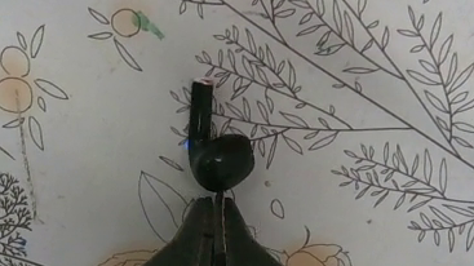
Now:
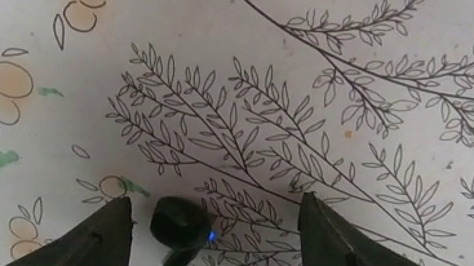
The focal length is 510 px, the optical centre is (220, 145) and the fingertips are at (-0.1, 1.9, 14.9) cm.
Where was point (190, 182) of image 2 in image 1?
[211, 28]
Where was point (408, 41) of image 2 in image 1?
out of view
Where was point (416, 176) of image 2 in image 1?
[452, 53]
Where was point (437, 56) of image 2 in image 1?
out of view
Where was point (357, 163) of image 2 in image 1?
[392, 28]
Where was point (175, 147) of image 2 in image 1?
out of view
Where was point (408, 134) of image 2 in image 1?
[451, 2]
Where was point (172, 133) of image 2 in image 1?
out of view
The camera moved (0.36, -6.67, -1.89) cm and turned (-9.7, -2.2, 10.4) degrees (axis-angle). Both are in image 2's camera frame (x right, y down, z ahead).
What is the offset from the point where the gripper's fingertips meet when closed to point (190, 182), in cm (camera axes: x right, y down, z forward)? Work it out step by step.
Same point in image 1: (211, 28)
Lens distortion: small
With the camera's turn undone = (211, 28) rotated by (9.7, 2.2, -10.4) degrees = (200, -65)
Disparity in y = -65 - 182 = -247 px
Pixels from centre = -65 - 145 = -210 px
Depth = (focal length · move down - pixels from centre · move ahead) / disparity = (510 · (-6.67) - (-210) · (-1.89)) / (-247) = (-3401.7 - 396.9) / (-247) = -3798.6 / (-247) = 15.4 cm
Right of the camera = (x - centre x) · depth / focal length = (190 - 220) · 15.4 / 510 = -0.9 cm
Down from the camera = (y - centre y) · depth / focal length = (182 - 145) · 15.4 / 510 = 1.1 cm
From the fingertips = (right, down, depth) - fingertips = (-0.9, 1.1, 15.4) - (-0.1, 1.9, 14.9) = (-0.8, -0.8, 0.5) cm
Is that point where the fingertips would close? maybe
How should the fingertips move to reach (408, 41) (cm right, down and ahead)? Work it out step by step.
Same point in image 1: out of view, so can't triangulate
Depth ≈ 12.9 cm
Right of the camera = (x - centre x) · depth / focal length = (408 - 220) · 12.9 / 510 = 4.8 cm
Down from the camera = (y - centre y) · depth / focal length = (41 - 145) · 12.9 / 510 = -2.6 cm
From the fingertips = (right, down, depth) - fingertips = (4.8, -2.6, 12.9) - (-0.1, 1.9, 14.9) = (4.9, -4.5, -2.0) cm
Is that point where the fingertips would close? no
